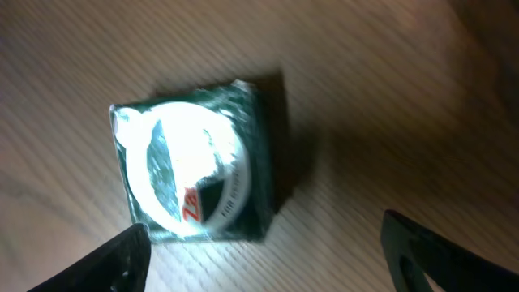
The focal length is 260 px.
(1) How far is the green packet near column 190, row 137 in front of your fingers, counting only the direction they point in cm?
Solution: Still 2.1 centimetres.
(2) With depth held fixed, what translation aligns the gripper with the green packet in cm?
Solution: Approximately 2.6 centimetres left and 3.2 centimetres up.
